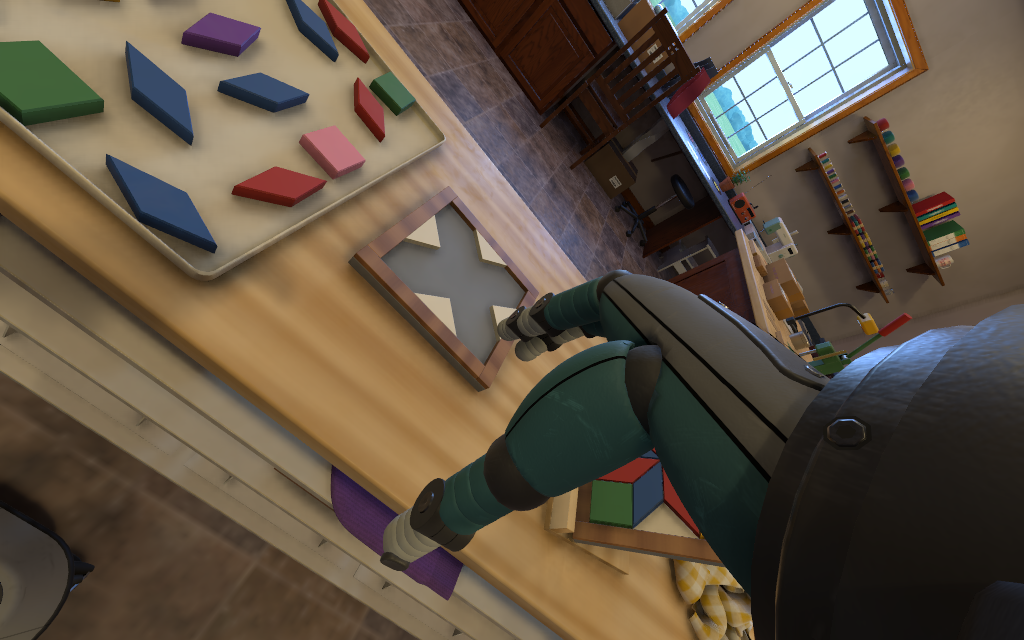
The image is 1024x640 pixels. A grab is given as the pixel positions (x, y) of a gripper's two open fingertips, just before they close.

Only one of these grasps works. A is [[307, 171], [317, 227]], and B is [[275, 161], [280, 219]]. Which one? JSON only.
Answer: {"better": "B", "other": "slips"}

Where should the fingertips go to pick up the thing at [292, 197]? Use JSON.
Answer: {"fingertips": [[282, 164], [283, 219]]}

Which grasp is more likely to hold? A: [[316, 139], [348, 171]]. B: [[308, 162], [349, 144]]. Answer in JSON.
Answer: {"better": "B", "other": "too_narrow"}

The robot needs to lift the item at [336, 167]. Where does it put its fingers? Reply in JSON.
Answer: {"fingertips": [[308, 129], [355, 180]]}

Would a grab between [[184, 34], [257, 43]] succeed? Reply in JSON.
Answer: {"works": false, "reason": "too_narrow"}

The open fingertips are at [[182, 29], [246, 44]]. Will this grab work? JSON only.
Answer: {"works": false, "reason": "finger_hits_object"}

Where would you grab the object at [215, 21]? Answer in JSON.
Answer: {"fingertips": [[198, 6], [248, 71]]}

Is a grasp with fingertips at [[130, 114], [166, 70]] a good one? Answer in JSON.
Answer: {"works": true}

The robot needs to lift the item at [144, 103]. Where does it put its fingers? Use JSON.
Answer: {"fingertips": [[91, 63], [214, 133]]}

